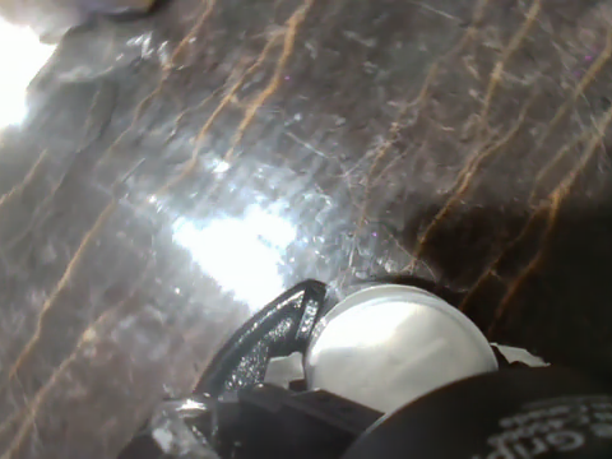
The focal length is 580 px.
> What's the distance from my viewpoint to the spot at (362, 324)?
20.4cm
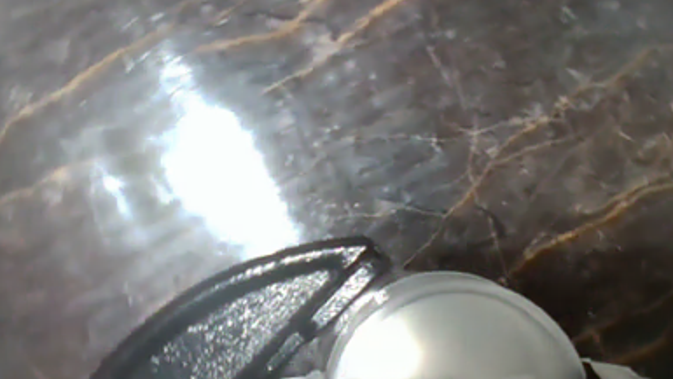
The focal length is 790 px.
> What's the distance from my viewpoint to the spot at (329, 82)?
27.6cm
